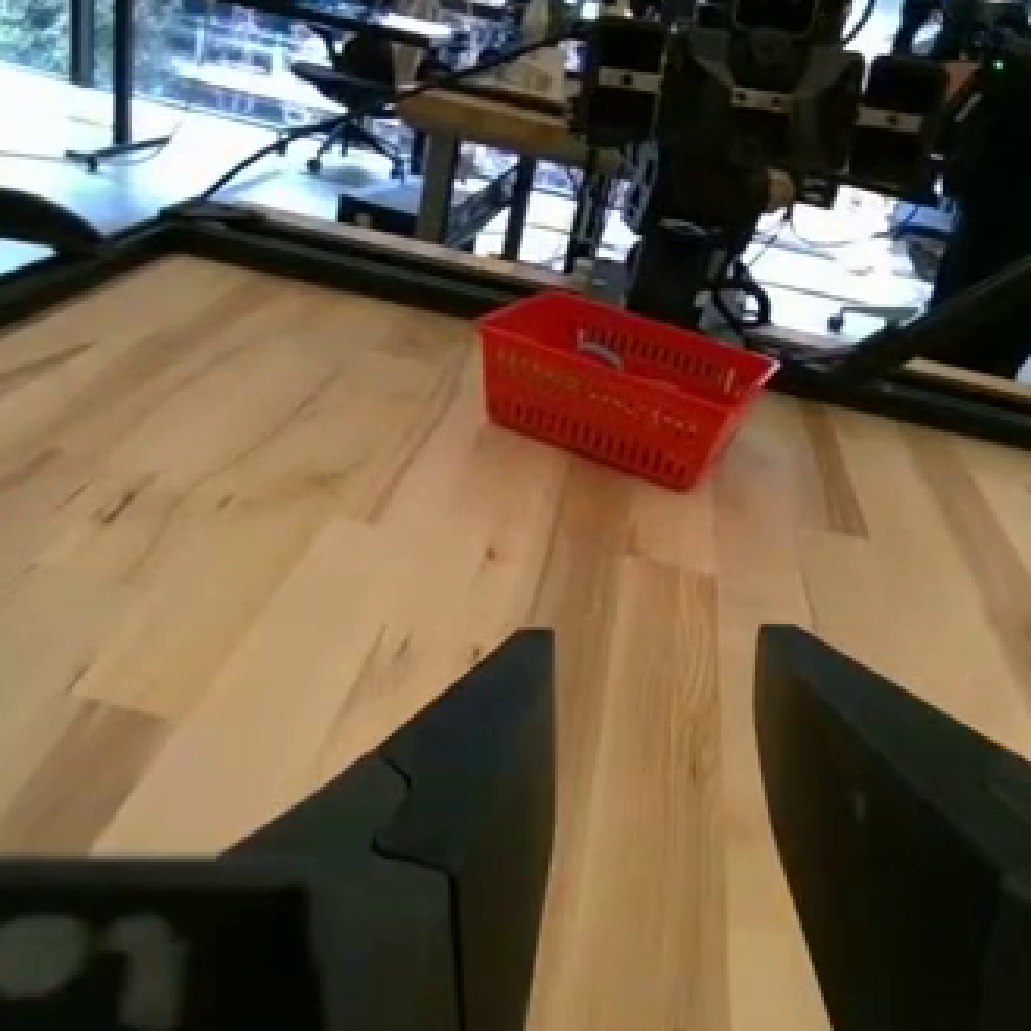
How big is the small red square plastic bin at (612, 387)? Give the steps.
Physical span ≈ 14.6 cm
Edges: (483, 343), (736, 428)
Span in the image = √((736 - 483)² + (428 - 343)²) = 267 px
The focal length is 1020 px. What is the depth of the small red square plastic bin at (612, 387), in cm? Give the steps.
Depth = focal length · physical span / span in the image = 1020 · 14.6 / 267 = 55.8 cm
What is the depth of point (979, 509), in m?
0.614
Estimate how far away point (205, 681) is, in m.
0.337
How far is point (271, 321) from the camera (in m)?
0.650
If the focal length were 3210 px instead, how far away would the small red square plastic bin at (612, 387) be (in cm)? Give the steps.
Depth = focal length · physical span / span in the image = 3210 · 14.6 / 267 = 175.5 cm
